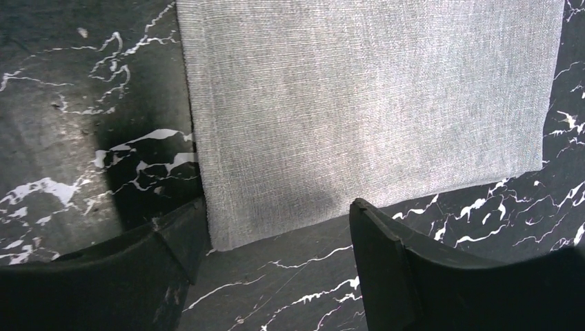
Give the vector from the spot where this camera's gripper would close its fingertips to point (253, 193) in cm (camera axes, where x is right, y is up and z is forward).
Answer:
(-1.3, 0.4, 0.9)

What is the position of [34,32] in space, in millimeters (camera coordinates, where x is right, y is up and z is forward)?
(-98, 52, 113)

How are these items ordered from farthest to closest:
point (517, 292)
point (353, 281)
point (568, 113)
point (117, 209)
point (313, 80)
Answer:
point (568, 113), point (353, 281), point (313, 80), point (117, 209), point (517, 292)

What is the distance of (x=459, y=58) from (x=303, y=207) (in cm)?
14.5

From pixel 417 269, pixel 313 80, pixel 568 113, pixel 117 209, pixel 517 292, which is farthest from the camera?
pixel 568 113

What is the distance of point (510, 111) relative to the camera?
0.217 m

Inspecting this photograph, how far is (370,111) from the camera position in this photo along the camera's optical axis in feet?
0.583

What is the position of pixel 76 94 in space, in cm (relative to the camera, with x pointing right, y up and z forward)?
(-8.9, 3.0, 12.2)

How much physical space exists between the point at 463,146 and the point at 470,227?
80 millimetres

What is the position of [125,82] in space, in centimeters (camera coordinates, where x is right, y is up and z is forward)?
(-7.2, 3.7, 12.8)

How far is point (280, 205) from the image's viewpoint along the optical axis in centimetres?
16.8

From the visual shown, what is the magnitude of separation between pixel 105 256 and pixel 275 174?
95mm

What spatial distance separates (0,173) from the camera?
11.8cm

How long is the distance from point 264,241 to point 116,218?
0.076 metres

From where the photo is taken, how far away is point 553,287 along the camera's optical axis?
0.126 feet

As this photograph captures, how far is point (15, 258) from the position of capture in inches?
4.95

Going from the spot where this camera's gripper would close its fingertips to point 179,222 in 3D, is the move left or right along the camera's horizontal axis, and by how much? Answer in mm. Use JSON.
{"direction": "left", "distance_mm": 34}

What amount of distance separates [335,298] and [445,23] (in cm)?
19.3

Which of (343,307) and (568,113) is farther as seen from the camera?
(568,113)

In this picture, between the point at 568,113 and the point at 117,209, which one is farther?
the point at 568,113

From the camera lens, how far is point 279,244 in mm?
176

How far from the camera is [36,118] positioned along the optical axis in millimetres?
118

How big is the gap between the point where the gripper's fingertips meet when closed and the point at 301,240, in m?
0.043

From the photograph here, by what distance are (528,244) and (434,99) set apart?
20.0cm

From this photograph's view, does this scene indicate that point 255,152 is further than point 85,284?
Yes

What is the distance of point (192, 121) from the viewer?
0.142 meters

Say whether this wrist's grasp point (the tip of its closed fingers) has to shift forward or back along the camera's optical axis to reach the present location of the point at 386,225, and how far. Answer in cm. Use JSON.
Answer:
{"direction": "back", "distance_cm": 4.8}
